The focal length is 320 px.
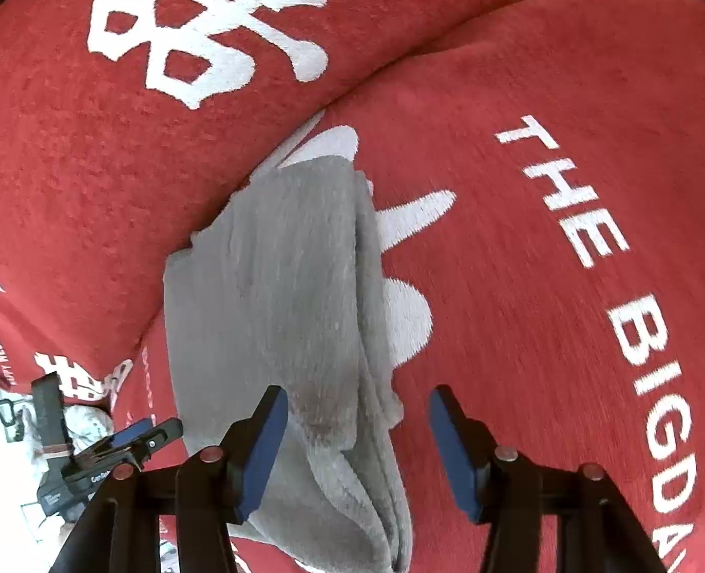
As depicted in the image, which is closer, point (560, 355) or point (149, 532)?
point (149, 532)

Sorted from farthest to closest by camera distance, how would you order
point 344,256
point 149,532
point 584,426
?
point 344,256
point 584,426
point 149,532

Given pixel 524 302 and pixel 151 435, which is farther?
pixel 151 435

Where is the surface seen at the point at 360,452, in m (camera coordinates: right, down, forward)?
(0.004, 0.082, 0.142)

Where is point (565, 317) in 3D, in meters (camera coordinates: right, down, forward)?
(0.092, 0.012, 0.114)

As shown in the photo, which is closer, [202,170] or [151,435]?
[151,435]

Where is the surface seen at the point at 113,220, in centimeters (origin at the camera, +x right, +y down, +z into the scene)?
(-22.9, -6.8, 23.6)

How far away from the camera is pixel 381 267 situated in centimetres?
17.0

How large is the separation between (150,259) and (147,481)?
12.75 inches

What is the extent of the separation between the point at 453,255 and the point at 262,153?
0.202 m

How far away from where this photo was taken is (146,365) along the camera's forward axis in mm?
456

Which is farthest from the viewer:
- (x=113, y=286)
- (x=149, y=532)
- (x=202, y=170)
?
(x=113, y=286)

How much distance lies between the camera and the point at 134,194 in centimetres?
22.5

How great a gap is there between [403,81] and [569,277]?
0.526ft

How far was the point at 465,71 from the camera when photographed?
15.6 centimetres

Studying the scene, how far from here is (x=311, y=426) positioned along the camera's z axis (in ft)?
0.487

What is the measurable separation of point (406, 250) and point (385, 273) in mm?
17

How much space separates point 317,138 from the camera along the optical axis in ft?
0.737

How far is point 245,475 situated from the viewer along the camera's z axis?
0.222 ft

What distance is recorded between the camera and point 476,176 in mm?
148

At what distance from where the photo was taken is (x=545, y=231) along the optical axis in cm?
12.6

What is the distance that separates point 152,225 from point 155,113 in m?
0.134

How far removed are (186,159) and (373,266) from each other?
0.185 meters
